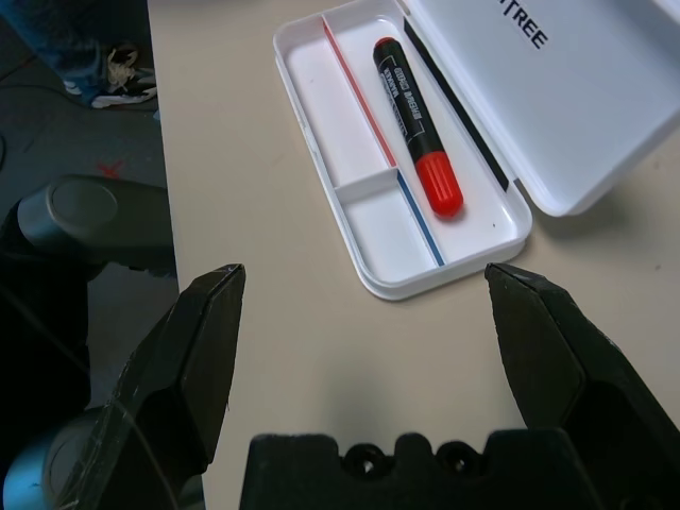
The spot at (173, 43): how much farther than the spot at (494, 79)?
8.6 cm.

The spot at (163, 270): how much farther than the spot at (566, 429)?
41.6 cm.

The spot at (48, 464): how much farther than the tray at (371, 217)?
6.6 cm.

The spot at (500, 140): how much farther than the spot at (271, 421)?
2.9 cm.

